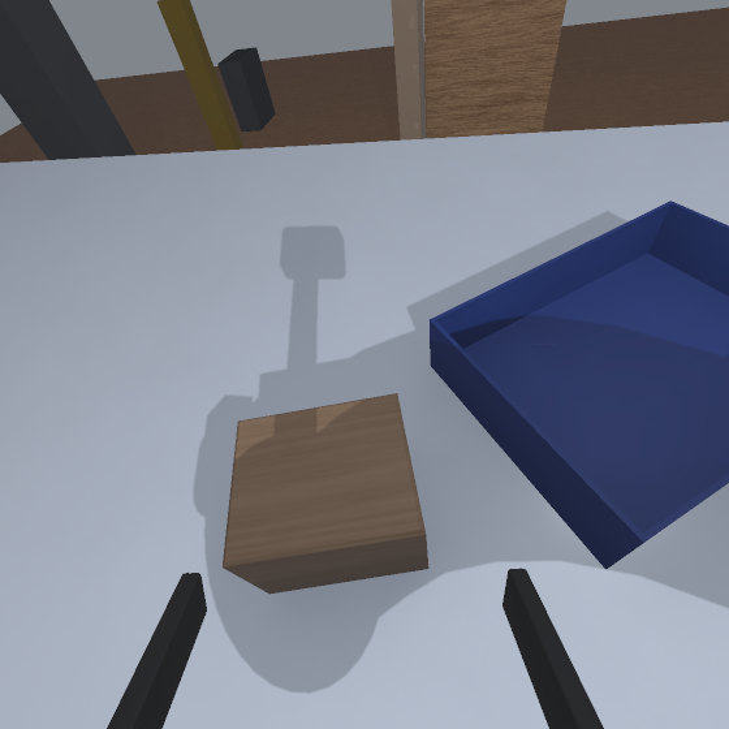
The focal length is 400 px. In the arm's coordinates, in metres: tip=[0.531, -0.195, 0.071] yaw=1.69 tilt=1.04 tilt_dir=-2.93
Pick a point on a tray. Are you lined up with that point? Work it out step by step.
Tray: pixel (605, 375)
Going straight down, the gripper lands at: (386, 624)
Offset right in the picture ≈ 0.118 m
Offset up in the picture ≈ 0.102 m
Picture right, in the arm's axes = (cos(yaw), sin(yaw)) = (cos(1.69), sin(1.69)) = (-0.119, 0.993)
Picture up, in the arm's axes = (-sin(yaw), cos(yaw)) = (-0.993, -0.119)
Move = offset right × picture right + offset up × picture up = 0.118 × (-0.119, 0.993) + 0.102 × (-0.993, -0.119) = (-0.115, 0.105) m
New position = tip + move = (0.531, -0.195) + (-0.115, 0.105) = (0.416, -0.090) m
Length of the move = √((-0.115)² + 0.105²) = 0.156 m
Lined up (within 0.02 m)? 0.156 ≥ 0.02, so no
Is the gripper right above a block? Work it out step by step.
Block: pixel (324, 497)
Going straight down, the gripper lands at: (386, 624)
Offset right in the picture ≈ -0.014 m
Offset up in the picture ≈ 0.031 m
Picture right, in the arm's axes = (cos(yaw), sin(yaw)) = (cos(1.69), sin(1.69)) = (-0.119, 0.993)
Picture up, in the arm's axes = (-sin(yaw), cos(yaw)) = (-0.993, -0.119)
Move = offset right × picture right + offset up × picture up = -0.014 × (-0.119, 0.993) + 0.031 × (-0.993, -0.119) = (-0.029, -0.018) m
New position = tip + move = (0.531, -0.195) + (-0.029, -0.018) = (0.502, -0.213) m
Length of the move = √((-0.029)² + (-0.018)²) = 0.034 m
Lined up (within 0.02 m)? 0.034 ≥ 0.02, so no
